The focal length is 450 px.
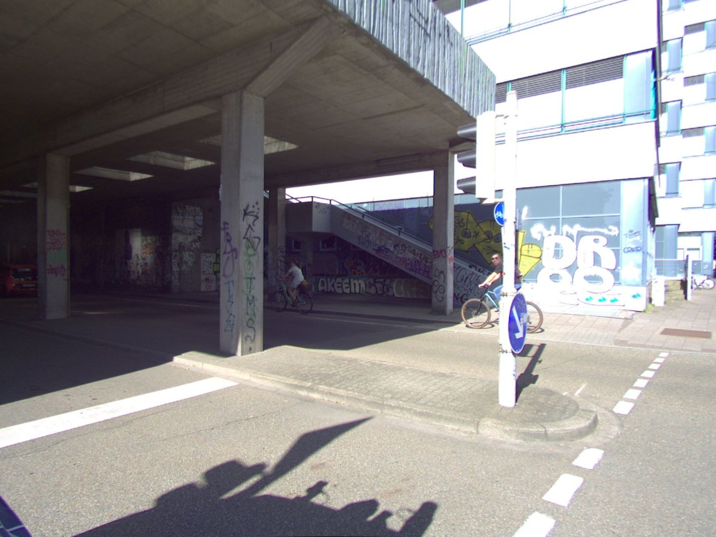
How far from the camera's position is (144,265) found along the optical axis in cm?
2299

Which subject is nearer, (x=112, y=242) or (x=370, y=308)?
(x=370, y=308)

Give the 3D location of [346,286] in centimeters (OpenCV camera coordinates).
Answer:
(-53, 76, 2001)

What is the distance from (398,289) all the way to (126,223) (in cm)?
1576

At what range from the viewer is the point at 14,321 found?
35.7 ft

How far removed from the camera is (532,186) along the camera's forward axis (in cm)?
1559

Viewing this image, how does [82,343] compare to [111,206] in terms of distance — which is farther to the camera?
[111,206]

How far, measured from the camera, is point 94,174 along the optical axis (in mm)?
16942

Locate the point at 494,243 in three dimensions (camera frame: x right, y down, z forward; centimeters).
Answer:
(492, -87, 1644)

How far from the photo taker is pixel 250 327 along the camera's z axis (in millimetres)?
6893

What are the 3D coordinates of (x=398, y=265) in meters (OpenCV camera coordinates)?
(1.47, -0.10, 16.44)

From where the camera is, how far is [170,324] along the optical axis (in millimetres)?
11395

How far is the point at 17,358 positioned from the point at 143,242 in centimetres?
1715

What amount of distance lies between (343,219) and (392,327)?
23.7 ft

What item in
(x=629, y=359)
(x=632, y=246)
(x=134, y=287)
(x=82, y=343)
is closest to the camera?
(x=629, y=359)

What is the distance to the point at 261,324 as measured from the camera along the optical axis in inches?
278

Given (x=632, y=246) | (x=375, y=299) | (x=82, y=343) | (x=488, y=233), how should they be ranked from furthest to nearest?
(x=375, y=299) > (x=488, y=233) > (x=632, y=246) > (x=82, y=343)

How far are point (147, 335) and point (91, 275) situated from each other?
21.3 m

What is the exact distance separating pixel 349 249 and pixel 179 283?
8848 mm

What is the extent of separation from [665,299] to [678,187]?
17.2 m

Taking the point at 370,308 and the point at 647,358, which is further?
the point at 370,308

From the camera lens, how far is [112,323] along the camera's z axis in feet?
35.0

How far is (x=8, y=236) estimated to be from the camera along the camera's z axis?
109 feet
